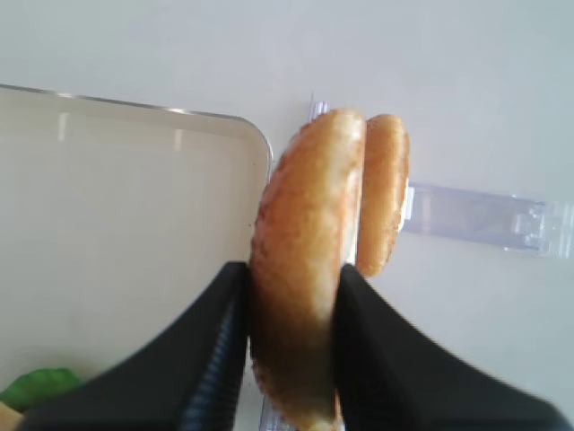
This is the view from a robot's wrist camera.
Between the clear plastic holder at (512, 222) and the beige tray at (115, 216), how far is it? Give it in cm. 27.3 cm.
